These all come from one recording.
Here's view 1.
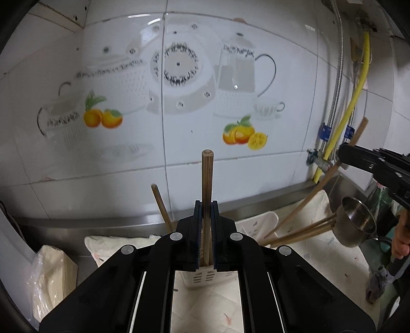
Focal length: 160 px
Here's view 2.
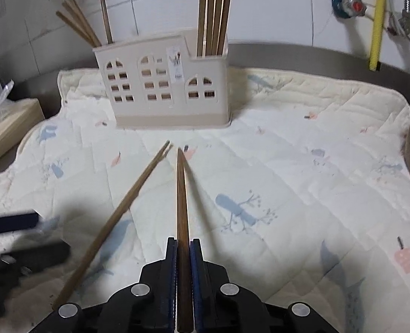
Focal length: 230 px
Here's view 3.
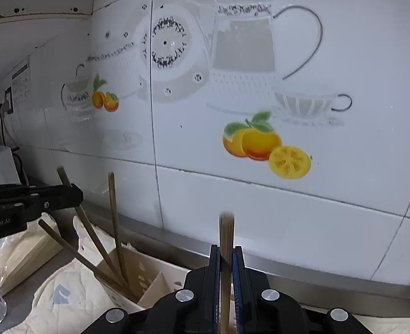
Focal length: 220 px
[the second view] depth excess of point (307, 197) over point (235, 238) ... 3.1 centimetres
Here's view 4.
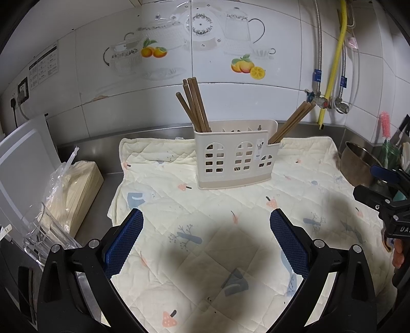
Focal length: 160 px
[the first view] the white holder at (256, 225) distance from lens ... 28.6 centimetres
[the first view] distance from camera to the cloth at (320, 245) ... 32.9 centimetres
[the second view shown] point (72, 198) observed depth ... 23.6 centimetres
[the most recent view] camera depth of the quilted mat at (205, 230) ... 27.2 centimetres
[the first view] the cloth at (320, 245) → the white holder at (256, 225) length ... 26.6 centimetres
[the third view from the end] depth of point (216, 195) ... 22.6 centimetres
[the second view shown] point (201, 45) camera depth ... 26.3 centimetres
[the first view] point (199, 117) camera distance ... 23.7 centimetres
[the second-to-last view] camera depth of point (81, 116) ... 34.6 centimetres
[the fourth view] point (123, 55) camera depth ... 28.1 centimetres
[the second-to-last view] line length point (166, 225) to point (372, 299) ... 33.3 centimetres
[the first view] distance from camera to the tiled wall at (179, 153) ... 25.7 centimetres
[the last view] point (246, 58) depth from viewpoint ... 33.3 centimetres
